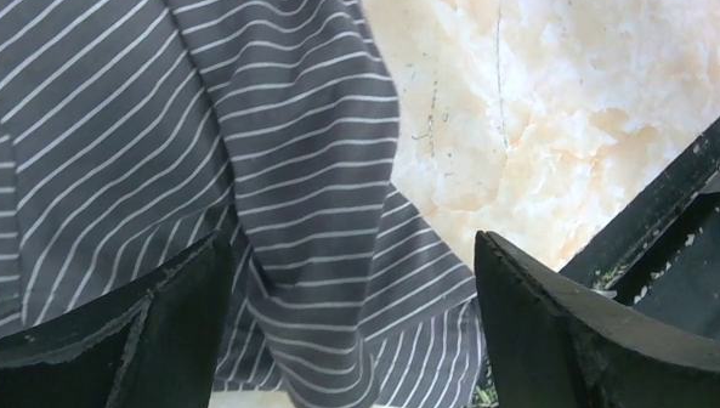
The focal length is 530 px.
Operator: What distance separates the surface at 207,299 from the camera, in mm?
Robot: I'd estimate 122 millimeters.
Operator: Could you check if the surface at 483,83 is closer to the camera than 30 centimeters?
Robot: yes
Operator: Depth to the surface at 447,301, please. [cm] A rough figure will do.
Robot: Approximately 19 centimeters.
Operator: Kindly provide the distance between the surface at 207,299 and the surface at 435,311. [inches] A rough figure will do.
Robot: Around 4 inches.
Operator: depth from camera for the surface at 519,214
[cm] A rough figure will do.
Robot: Looks like 24 centimeters.
